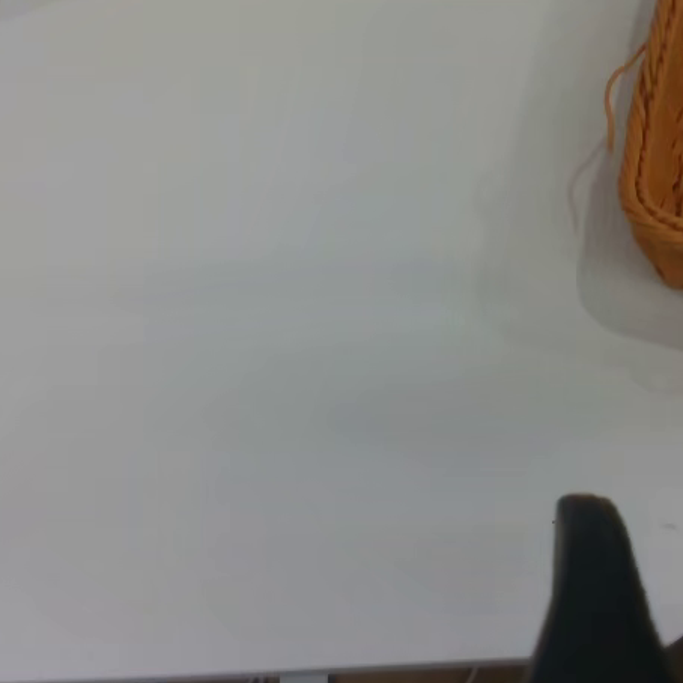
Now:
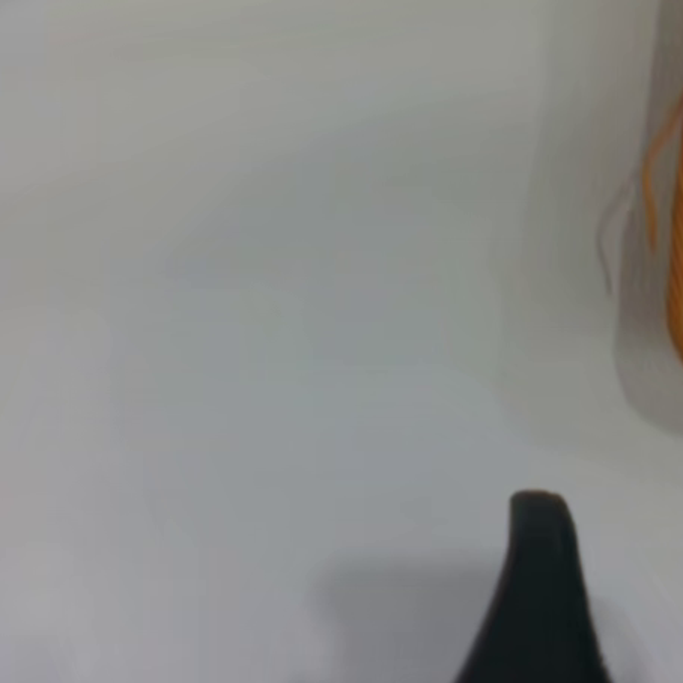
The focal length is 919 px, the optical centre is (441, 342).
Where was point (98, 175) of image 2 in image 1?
[155, 110]
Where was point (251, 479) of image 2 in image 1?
[253, 347]
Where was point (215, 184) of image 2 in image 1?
[253, 124]
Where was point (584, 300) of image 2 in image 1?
[555, 233]
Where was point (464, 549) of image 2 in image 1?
[434, 416]
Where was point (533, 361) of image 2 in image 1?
[507, 275]
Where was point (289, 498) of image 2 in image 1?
[284, 365]
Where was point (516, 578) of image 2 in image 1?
on the gripper
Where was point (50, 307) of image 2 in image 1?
[98, 202]
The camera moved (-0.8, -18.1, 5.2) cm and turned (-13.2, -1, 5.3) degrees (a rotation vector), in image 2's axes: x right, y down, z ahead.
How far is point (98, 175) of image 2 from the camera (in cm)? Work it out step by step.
Match in image 1: (155, 110)
Lens distortion: small
With the camera's turn undone = (155, 110) rotated by (13.2, 1, -5.3) degrees = (116, -101)
Parallax in y = -101 - 175 = -276 px
Pixels from centre = -101 - 342 = -443 px
Depth = (focal length × move down - pixels from centre × move ahead) / parallax = (919 × (-18.1) - (-443) × 5.2) / (-276) = (-16633.9 - (-2303.6)) / (-276) = -14330.3 / (-276) = 51.9 cm
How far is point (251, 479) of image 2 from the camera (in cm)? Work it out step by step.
Match in image 1: (253, 347)
Lens distortion: small
With the camera's turn undone = (253, 347) rotated by (13.2, 1, -5.3) degrees = (257, 150)
Parallax in y = 150 - 479 = -329 px
Pixels from centre = 150 - 342 = -192 px
Depth = (focal length × move down - pixels from centre × move ahead) / parallax = (919 × (-18.1) - (-192) × 5.2) / (-329) = (-16633.9 - (-998.4)) / (-329) = -15635.5 / (-329) = 47.5 cm
